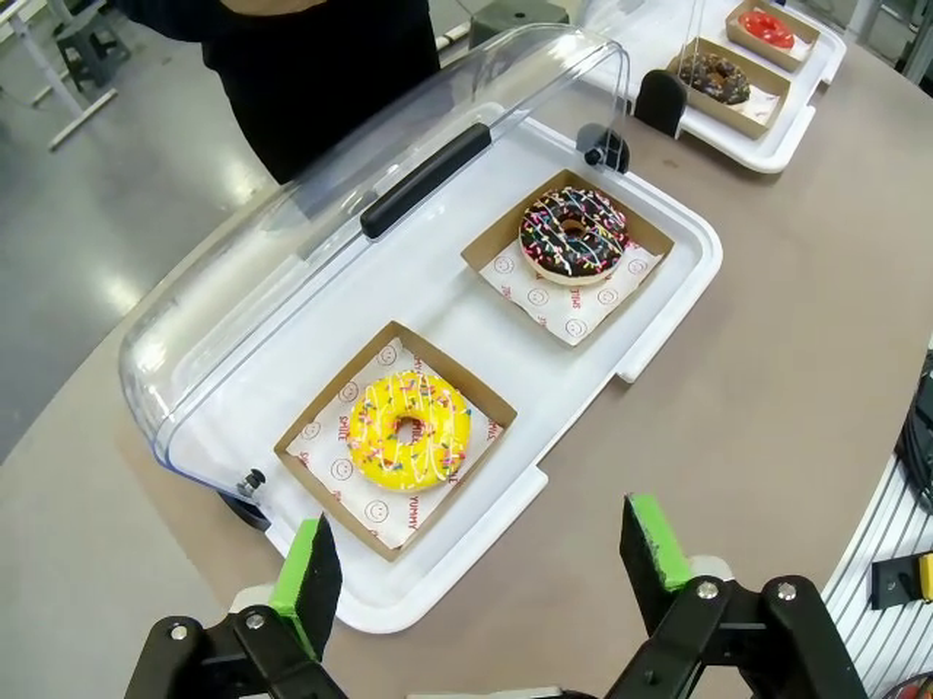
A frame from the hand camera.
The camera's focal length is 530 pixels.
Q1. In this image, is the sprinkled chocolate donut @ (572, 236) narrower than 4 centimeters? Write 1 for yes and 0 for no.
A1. 0

